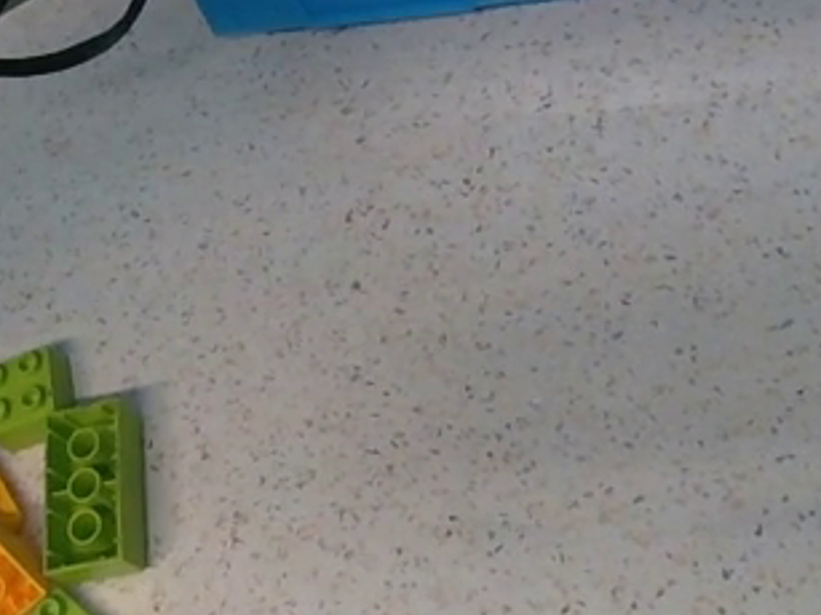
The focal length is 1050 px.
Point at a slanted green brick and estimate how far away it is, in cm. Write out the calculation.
Location: (28, 386)
Edge pixels: (14, 359), (42, 443)
Apparent size = sqrt((42 - 14)^2 + (443 - 359)^2) = 89 px
Actual size: about 3.6 cm
Depth = focal length * actual size / apparent size = 1050 * 3.6 / 89 = 42.5 cm
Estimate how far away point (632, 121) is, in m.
0.39
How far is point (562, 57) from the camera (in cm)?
41.3
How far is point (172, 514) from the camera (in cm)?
39.4
